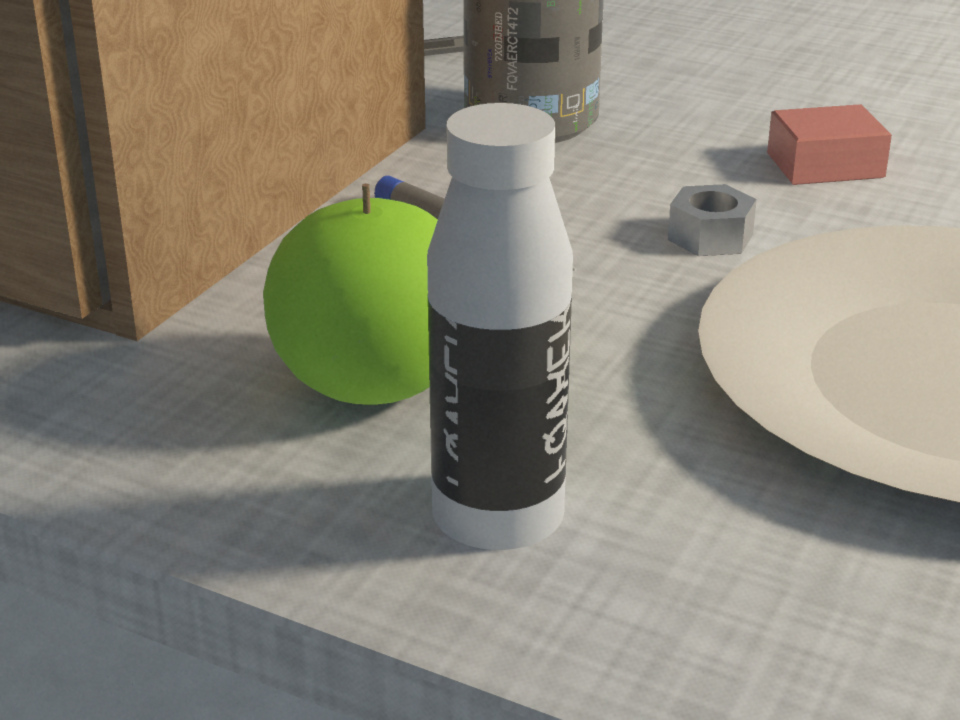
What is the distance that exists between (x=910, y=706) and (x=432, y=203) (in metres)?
0.320

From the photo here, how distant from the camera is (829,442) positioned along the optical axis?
51.2cm

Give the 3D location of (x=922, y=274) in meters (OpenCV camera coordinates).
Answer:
(0.174, -0.034, 0.619)

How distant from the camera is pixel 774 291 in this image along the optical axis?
0.601 m

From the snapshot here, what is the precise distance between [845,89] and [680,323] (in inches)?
10.37

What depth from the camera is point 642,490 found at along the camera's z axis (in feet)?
1.682

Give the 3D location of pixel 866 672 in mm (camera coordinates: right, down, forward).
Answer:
(108, 87, 440)

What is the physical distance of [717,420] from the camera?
54.8 cm

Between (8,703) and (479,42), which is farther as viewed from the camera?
(8,703)

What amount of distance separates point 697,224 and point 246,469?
0.743ft

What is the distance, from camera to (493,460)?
18.45 inches

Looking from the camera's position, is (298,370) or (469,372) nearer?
(469,372)

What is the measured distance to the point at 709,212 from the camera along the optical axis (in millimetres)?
649

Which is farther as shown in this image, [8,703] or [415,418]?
[8,703]

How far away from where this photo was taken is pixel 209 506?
0.506m

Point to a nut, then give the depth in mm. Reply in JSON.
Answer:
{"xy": [711, 219], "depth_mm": 644}

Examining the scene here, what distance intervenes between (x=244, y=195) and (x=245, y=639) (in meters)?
0.225

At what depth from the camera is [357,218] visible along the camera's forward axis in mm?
529
